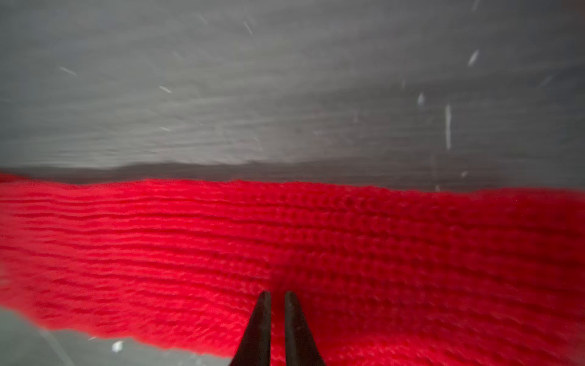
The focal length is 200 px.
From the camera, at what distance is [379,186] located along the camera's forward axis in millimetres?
93

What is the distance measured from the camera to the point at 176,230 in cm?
10.9

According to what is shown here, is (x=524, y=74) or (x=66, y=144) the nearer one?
(x=524, y=74)

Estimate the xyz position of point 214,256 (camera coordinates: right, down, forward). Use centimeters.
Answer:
(-3.5, 3.4, 10.3)

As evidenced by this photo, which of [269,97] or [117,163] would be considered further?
[117,163]

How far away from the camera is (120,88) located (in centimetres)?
11.2

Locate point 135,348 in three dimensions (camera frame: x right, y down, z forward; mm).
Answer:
(-112, 116, 154)

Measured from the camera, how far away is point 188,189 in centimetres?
10.9

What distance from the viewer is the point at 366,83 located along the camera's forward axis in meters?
0.09

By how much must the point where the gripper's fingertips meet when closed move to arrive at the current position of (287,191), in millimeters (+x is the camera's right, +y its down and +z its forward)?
(0, -47, 1)

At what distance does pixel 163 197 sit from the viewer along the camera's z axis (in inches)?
4.42

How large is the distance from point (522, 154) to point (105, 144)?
203mm

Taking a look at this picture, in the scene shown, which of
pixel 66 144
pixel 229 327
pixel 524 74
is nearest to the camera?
pixel 524 74

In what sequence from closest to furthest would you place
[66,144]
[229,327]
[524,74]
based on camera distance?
[524,74]
[229,327]
[66,144]

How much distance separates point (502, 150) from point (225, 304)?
135 millimetres

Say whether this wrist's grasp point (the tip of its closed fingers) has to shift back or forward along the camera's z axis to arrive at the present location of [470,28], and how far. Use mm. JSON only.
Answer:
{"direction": "back", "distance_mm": 21}

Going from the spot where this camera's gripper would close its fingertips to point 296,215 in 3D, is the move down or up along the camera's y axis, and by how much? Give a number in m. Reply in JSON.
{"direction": "up", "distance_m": 0.037}

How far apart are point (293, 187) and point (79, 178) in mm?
141

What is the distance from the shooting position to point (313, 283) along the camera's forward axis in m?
0.09

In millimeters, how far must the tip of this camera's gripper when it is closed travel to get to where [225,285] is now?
31

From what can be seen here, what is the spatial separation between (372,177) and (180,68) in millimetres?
105

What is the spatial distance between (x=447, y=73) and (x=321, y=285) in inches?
3.71

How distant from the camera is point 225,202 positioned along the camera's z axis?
0.337 feet

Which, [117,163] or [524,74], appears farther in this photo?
[117,163]

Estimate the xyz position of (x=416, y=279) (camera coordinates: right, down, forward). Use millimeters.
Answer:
(53, 36, 82)

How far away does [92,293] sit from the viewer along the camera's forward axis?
126mm

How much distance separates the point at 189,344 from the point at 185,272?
0.132 ft
